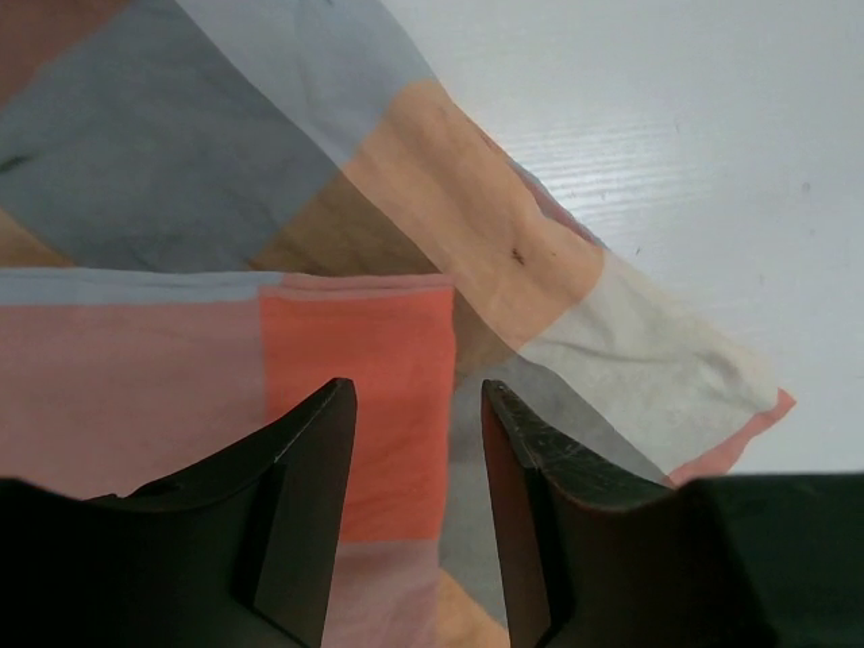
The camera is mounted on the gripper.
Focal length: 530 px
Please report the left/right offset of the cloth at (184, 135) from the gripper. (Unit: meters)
0.095 m left
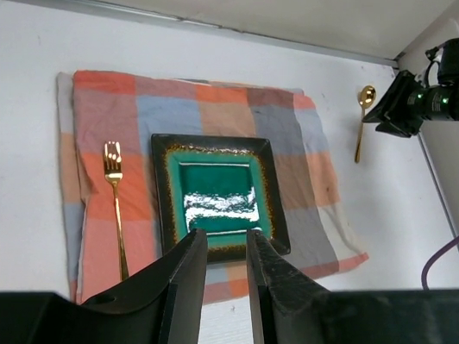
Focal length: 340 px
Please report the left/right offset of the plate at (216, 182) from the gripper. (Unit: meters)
0.027 m left
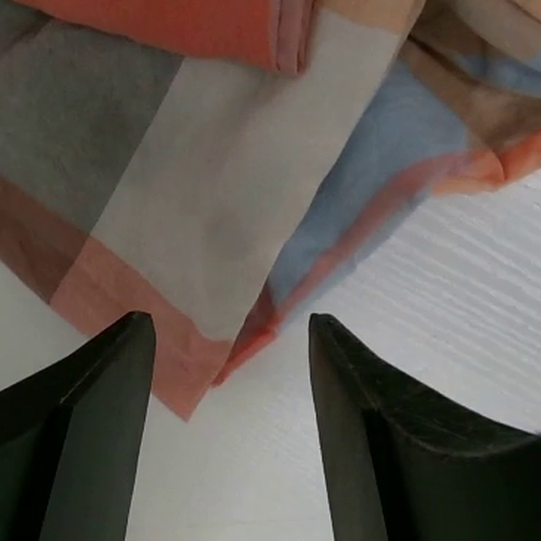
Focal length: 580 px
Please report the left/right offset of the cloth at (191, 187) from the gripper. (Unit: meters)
0.010 m left
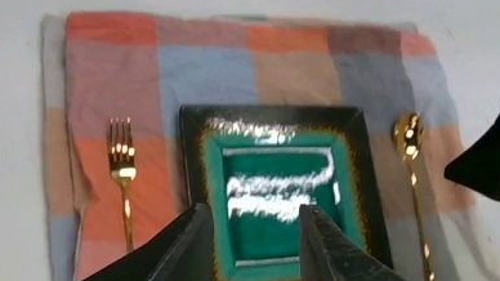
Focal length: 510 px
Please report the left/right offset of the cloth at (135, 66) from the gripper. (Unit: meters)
0.132 m left
